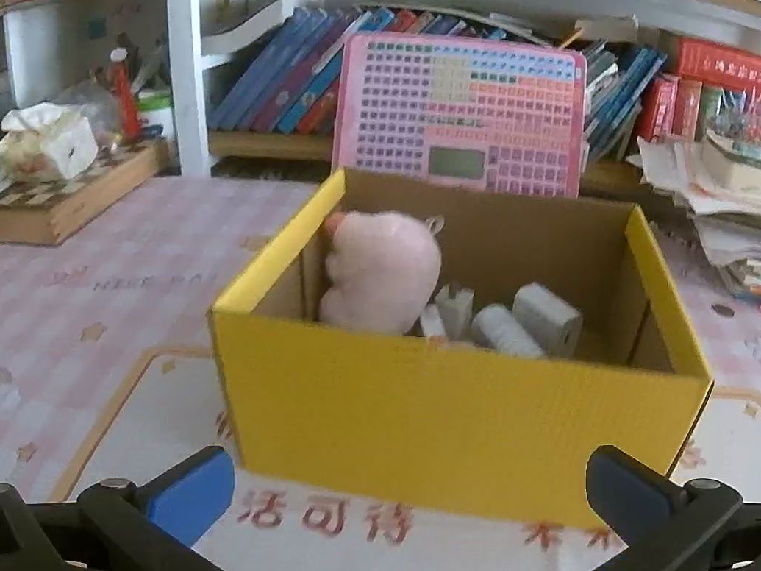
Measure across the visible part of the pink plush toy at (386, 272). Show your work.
True size ≈ 8.3 cm
Edge pixels: (324, 269), (440, 276)
Size in pixels = √((440 - 324)² + (276 - 269)²) = 116 px
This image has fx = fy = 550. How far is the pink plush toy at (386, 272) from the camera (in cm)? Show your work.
Distance from the camera = focal length × true size / size in pixels = 550 × 8.3 / 116 = 39.4 cm
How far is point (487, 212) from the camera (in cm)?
42.4
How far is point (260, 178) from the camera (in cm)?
75.8
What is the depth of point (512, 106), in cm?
66.3
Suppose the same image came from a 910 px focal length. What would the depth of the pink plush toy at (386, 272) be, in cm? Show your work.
Distance from the camera = focal length × true size / size in pixels = 910 × 8.3 / 116 = 65.1 cm
